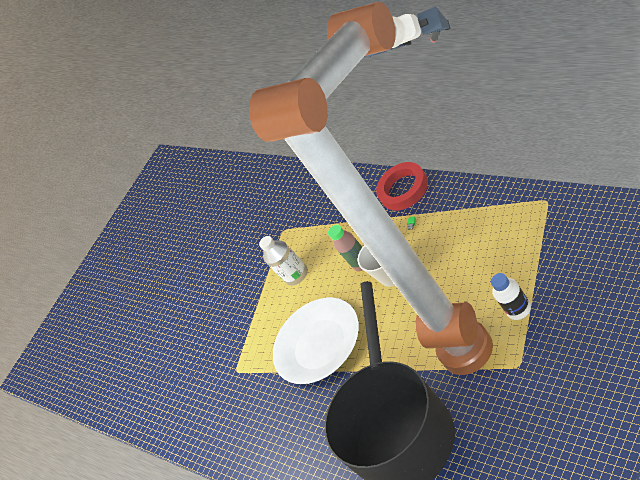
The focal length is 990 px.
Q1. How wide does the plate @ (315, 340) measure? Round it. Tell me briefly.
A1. Roughly 0.2 m.

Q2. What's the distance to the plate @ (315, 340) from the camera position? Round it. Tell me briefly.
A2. Approximately 2.0 m.

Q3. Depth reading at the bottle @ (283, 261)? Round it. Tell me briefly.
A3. Looks like 2.1 m.

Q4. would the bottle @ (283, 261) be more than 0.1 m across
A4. no

